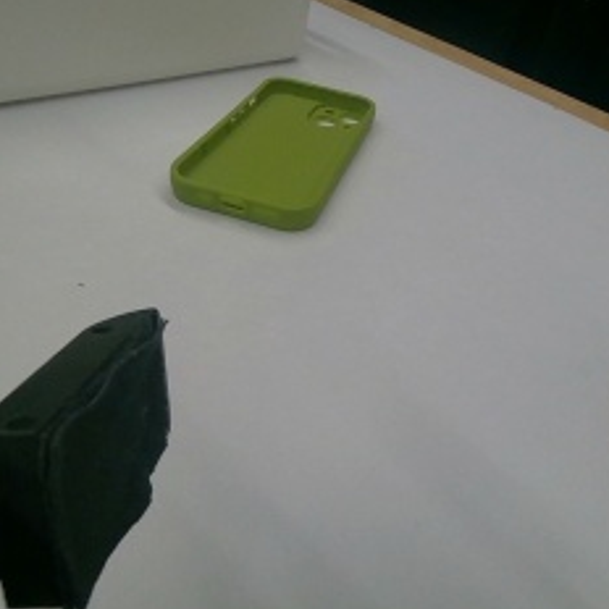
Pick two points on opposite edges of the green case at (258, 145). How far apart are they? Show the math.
Real size: about 7.9 cm
Edges: (209, 131), (346, 170)
Size in pixels = sqrt((346 - 209)^2 + (170 - 131)^2) = 142 px
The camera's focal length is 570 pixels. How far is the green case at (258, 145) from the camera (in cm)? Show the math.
Distance from the camera = focal length * real size / size in pixels = 570 * 7.9 / 142 = 31.7 cm
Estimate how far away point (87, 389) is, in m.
0.070
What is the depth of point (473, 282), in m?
0.264
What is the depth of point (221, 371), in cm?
20.3
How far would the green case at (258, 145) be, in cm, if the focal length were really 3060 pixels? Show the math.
Distance from the camera = focal length * real size / size in pixels = 3060 * 7.9 / 142 = 170.2 cm
